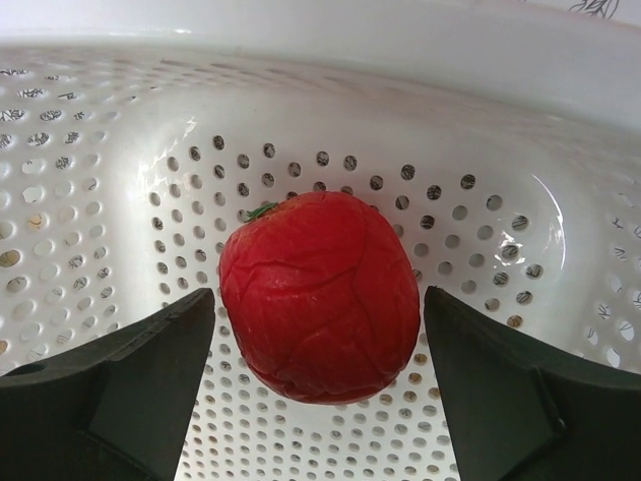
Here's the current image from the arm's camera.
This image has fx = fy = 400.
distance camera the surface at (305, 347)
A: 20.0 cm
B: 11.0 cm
B
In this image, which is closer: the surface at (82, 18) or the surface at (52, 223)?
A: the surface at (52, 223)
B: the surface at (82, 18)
B
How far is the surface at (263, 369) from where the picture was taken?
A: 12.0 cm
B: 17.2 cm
A
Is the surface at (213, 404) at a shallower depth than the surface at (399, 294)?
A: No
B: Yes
A
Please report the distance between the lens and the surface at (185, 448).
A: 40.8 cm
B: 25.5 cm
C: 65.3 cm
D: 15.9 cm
B
